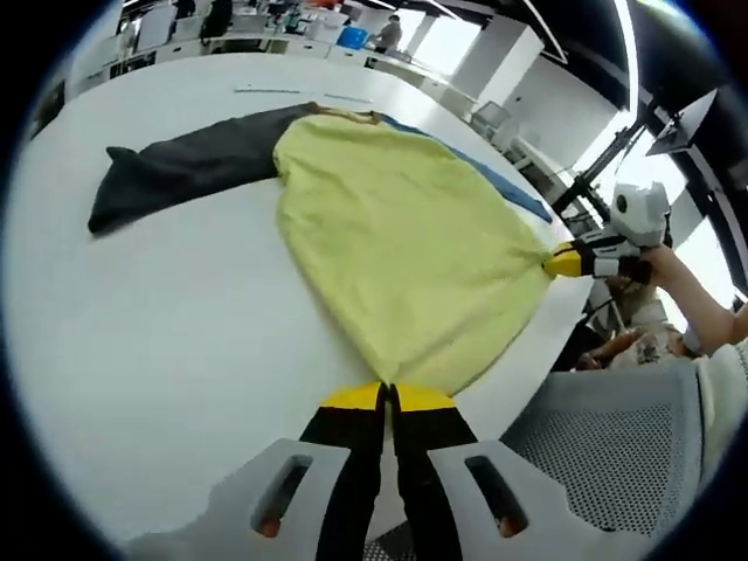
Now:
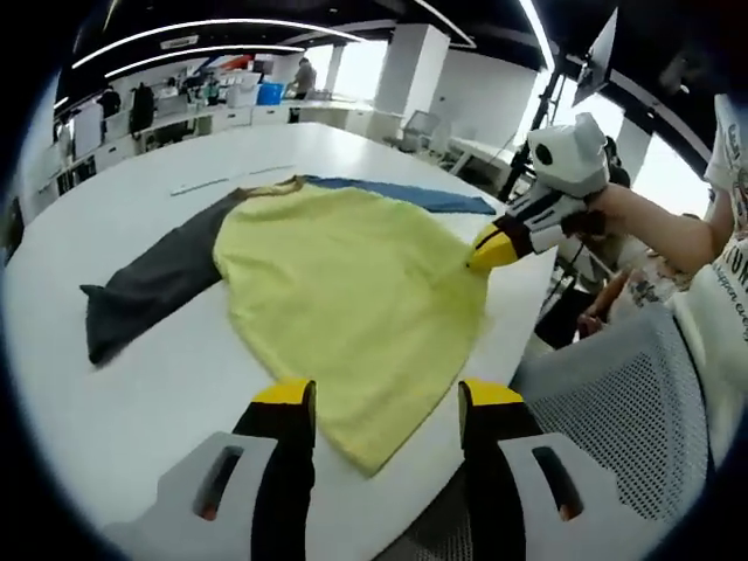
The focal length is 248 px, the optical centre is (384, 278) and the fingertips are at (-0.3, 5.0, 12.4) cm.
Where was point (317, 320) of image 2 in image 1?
[378, 250]
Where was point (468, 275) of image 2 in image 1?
[538, 271]
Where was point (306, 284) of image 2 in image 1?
[372, 211]
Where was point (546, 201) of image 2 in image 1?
[613, 240]
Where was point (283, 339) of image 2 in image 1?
[338, 257]
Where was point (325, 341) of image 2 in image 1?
[385, 274]
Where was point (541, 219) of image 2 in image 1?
[606, 251]
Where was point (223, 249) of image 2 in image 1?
[287, 149]
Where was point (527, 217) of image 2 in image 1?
[596, 246]
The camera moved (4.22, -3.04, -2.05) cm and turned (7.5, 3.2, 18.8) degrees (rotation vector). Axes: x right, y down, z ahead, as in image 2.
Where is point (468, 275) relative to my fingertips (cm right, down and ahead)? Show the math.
In image 1: (538, 271)
Lens distortion: too large to triangulate
Depth ~ 25.7 cm
Right of the camera ~ 9.0 cm
Down from the camera ~ -0.3 cm
From the fingertips = (right, down, depth) - fingertips = (9.0, -0.3, 25.7) - (-0.3, 5.0, 12.4) = (9.3, -5.3, 13.3) cm
Would closing now pinch that exact spot? no
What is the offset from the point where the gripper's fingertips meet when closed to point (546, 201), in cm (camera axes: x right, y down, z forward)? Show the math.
In image 1: (613, 240)
Lens distortion: too large to triangulate
Depth ~ 21.3 cm
Right of the camera ~ 17.2 cm
Down from the camera ~ -8.1 cm
From the fingertips = (right, down, depth) - fingertips = (17.2, -8.1, 21.3) - (-0.3, 5.0, 12.4) = (17.5, -13.1, 8.9) cm
Would closing now pinch that exact spot? no
